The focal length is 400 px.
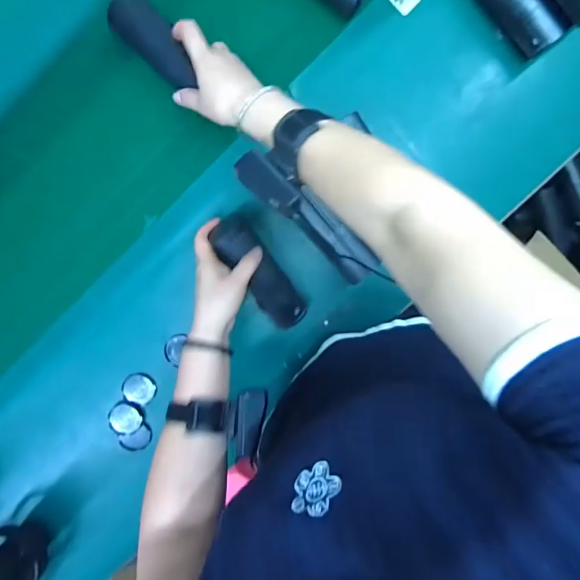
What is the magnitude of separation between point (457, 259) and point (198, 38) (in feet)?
1.198

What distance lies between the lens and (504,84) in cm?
55.7

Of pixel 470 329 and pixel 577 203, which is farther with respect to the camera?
pixel 577 203

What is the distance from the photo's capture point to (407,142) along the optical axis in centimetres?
56.0

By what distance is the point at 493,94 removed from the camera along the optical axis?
558 mm

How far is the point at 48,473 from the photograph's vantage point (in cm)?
64.8

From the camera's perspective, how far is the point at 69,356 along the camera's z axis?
0.620m

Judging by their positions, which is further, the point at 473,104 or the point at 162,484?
the point at 473,104

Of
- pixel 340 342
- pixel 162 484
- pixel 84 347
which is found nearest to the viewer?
pixel 162 484

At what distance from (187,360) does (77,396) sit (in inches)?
12.41

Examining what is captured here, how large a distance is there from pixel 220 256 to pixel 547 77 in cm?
53.3

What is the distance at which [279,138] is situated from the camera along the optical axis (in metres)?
0.368

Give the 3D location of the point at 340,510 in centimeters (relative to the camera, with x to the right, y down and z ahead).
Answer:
(3.1, 13.5, 24.5)

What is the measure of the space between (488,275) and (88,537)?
751 millimetres

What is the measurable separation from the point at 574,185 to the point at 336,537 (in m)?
1.057

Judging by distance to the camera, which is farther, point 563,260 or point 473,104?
point 563,260

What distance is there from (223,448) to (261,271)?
216mm

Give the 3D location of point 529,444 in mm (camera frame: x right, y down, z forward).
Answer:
(112, 72, 186)

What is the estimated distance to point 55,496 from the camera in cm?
65.5

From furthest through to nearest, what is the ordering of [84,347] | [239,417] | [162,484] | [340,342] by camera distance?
[84,347]
[340,342]
[239,417]
[162,484]

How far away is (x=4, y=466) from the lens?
0.640 m

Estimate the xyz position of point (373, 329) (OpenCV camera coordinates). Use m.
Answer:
(0.112, 0.054, 0.539)

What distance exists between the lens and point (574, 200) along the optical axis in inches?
38.20
